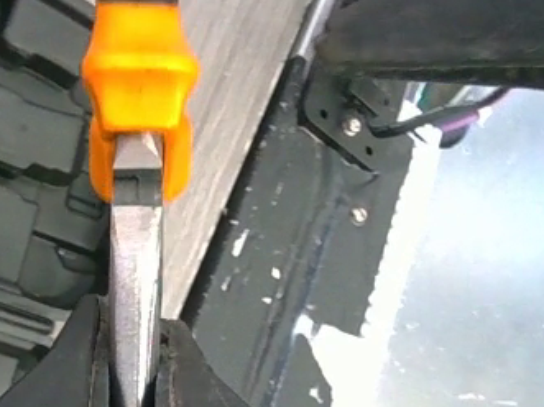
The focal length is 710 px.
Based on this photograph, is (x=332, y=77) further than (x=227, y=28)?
Yes

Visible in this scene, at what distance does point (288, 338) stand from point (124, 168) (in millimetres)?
291

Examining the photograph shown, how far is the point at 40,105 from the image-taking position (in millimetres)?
303

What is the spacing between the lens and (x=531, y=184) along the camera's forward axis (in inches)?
22.77

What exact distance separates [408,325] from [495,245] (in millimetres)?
114

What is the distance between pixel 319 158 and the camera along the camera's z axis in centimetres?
44.3

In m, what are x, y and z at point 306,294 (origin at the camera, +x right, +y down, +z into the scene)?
(0.018, 0.052, 0.411)

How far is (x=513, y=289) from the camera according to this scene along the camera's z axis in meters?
0.54

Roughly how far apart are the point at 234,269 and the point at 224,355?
47mm

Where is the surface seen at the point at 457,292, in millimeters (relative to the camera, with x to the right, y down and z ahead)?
(121, 60, 497)

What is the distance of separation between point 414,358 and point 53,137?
27.0cm

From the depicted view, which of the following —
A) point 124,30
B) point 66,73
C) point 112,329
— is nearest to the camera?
point 112,329

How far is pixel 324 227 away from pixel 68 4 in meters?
0.20

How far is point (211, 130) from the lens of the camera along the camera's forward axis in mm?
397

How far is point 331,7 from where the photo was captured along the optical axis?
1.562 ft

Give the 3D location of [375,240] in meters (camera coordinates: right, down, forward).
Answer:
(0.062, 0.023, 0.456)

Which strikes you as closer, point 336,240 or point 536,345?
point 336,240

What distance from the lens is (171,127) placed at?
0.12 metres

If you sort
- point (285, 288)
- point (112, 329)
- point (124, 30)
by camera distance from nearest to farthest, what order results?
point (112, 329) < point (124, 30) < point (285, 288)

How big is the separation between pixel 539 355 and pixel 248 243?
0.864ft

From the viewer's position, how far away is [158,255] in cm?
11.1

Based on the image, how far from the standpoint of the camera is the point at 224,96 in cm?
40.8

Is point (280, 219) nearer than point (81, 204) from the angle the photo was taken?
No
